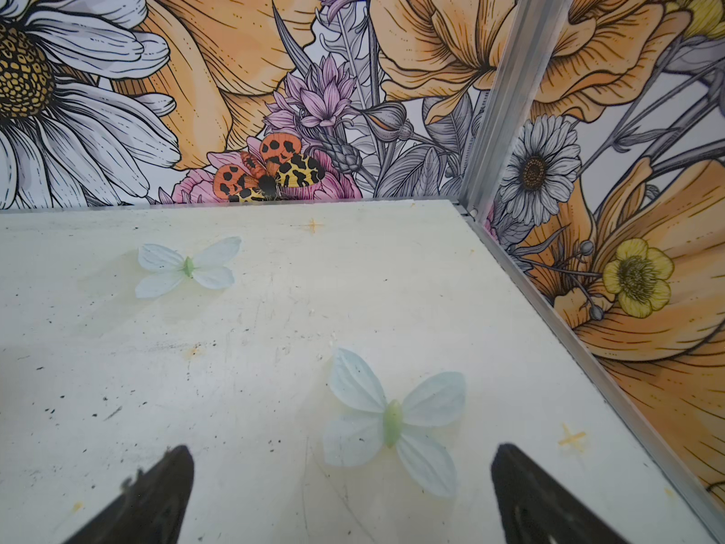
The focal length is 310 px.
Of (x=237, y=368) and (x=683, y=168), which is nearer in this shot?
(x=237, y=368)

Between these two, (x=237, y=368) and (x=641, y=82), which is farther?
(x=641, y=82)

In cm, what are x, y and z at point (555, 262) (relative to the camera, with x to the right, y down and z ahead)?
(23.1, -0.9, 38.3)

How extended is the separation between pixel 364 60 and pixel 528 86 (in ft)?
0.669

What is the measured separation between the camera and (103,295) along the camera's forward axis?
10.47 inches

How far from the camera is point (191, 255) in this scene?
1.034 ft

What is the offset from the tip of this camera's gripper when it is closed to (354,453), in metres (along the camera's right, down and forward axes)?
(0.001, 0.057, 0.103)

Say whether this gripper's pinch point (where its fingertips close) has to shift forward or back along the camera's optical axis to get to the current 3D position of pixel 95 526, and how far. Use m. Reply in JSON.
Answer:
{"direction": "back", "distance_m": 0.033}

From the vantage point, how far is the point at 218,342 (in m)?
0.244

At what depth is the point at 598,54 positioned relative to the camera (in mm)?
323

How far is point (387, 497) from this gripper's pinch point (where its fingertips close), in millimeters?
116

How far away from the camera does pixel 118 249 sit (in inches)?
12.27

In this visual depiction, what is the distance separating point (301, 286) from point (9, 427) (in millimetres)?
221

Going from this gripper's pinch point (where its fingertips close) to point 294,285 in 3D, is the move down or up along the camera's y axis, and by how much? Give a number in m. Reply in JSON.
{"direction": "up", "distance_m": 0.041}

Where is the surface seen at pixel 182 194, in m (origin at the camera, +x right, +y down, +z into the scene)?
(-0.250, -0.099, 0.410)

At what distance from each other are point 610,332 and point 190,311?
407mm

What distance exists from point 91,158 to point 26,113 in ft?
0.206

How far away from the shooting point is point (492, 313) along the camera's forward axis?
11.83 inches

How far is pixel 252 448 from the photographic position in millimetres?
190

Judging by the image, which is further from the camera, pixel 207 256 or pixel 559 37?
pixel 559 37

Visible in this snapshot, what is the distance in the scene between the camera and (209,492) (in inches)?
6.67

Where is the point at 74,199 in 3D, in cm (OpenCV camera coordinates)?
(-38.0, -9.0, 38.2)

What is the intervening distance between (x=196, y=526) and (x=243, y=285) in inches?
7.16

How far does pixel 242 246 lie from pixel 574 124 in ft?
1.254

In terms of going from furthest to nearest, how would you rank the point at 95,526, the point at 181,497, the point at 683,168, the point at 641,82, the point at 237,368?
the point at 641,82 > the point at 683,168 > the point at 237,368 > the point at 181,497 > the point at 95,526

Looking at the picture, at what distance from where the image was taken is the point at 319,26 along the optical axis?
0.339m

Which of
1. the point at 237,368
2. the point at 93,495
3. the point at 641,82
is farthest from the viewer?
the point at 641,82
